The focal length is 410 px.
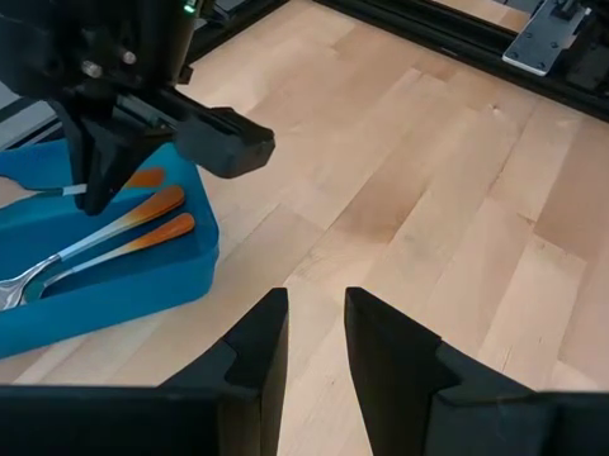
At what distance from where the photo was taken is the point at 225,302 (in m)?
0.295

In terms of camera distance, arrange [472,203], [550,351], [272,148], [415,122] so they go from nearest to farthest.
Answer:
[272,148], [550,351], [472,203], [415,122]

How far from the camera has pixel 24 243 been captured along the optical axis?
0.979ft

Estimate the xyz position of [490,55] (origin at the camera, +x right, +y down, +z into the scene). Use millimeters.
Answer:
(214, -200, 489)

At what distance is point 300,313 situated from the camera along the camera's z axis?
29.6 centimetres

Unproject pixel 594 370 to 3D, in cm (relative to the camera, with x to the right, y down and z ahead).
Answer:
(20.1, 10.0, 29.7)

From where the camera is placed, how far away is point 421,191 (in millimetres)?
377

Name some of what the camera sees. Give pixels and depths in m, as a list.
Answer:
- blue bin (184,274): 0.252 m
- orange handle (149,177): 0.316 m

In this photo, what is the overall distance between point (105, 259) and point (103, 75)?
15.3cm

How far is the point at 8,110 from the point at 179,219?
5.769 feet

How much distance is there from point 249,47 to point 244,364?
0.482m

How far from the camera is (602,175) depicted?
0.414 m

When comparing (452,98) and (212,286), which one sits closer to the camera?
(212,286)

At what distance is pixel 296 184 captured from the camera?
36.7 cm

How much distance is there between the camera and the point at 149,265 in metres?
0.298

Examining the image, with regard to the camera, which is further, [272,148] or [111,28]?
[272,148]

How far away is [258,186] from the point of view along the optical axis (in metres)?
0.360

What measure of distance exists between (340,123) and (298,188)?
9.8cm
